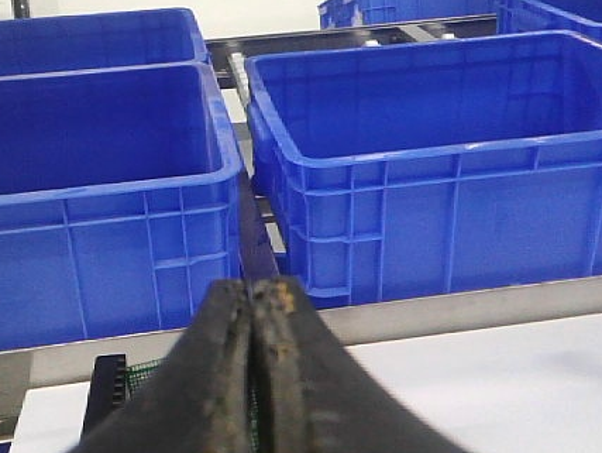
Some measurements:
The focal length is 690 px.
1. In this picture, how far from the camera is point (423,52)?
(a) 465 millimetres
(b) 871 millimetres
b
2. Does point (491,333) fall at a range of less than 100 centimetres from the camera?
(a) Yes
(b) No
a
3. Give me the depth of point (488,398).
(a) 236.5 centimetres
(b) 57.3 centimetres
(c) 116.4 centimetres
b
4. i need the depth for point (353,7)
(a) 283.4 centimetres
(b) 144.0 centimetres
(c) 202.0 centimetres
c
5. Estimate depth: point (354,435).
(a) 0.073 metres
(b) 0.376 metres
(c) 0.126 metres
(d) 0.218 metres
a
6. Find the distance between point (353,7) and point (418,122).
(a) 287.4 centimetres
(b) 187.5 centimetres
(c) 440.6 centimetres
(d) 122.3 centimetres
d
